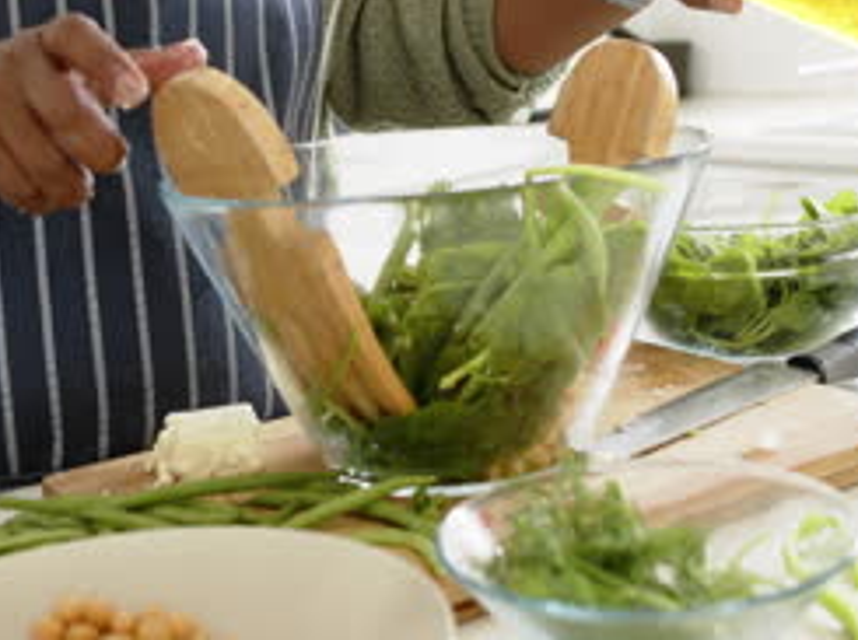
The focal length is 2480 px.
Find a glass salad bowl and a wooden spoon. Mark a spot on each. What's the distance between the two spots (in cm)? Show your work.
Glass salad bowl: at (446, 288), depth ~ 111.4 cm
Wooden spoon: at (611, 138), depth ~ 120.6 cm
Difference in the image plane ~ 10.8 cm
Depth difference = 120.6 - 111.4 = 9.2 cm
Distance = sqrt(difference in the image plane**2 + depth difference**2) = sqrt(10.8**2 + 9.2**2) = 14.2 cm
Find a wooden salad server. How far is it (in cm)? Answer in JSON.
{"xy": [274, 243], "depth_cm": 111.5}
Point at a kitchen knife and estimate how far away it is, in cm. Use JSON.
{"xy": [758, 389], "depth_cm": 129.2}
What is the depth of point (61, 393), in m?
1.406
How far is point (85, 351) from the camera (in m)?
1.412
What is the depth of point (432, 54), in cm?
162.4
